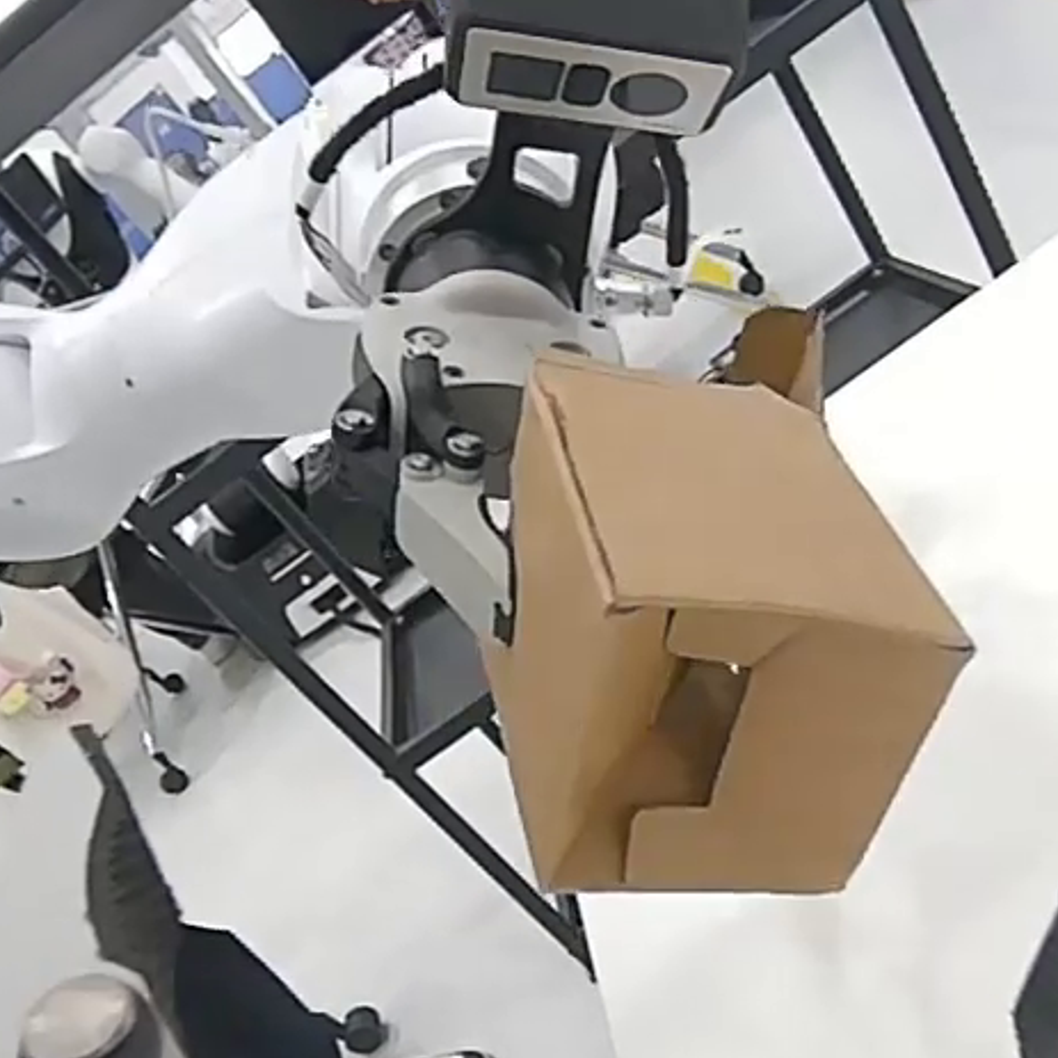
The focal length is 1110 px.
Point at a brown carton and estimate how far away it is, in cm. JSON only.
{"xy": [732, 656], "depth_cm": 19.2}
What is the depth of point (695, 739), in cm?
20.8
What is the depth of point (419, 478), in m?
0.268
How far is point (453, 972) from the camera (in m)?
1.345
